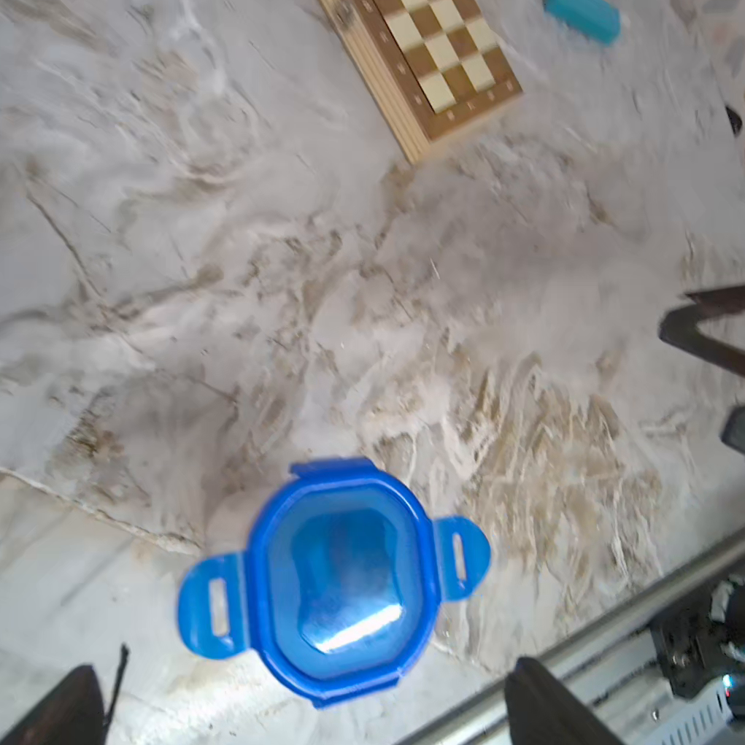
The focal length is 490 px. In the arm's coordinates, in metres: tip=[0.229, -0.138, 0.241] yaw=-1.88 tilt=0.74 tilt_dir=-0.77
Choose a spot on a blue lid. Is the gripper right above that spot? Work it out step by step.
Blue lid: at (349, 568)
Spot straight below the gripper: (218, 603)
Gap right in the picture ~ 0.052 m
Gap up in the picture ~ 0.008 m
Picture right, in the arm's axes = (cos(yaw), sin(yaw)) = (cos(-1.88), sin(-1.88)) = (-0.304, -0.953)
Picture up, in the arm's axes = (-sin(yaw), cos(yaw)) = (0.953, -0.304)
Move = gap right * picture right + gap up * picture up = 0.052 * (-0.304, -0.953) + 0.008 * (0.953, -0.304) = (-0.008, -0.052) m
New position = tip + move = (0.229, -0.138) + (-0.008, -0.052) = (0.221, -0.190) m
Length of the move = sqrt((-0.008)**2 + (-0.052)**2) = 0.053 m
Lined up (within 0.02 m)? 0.053 >= 0.02, so no
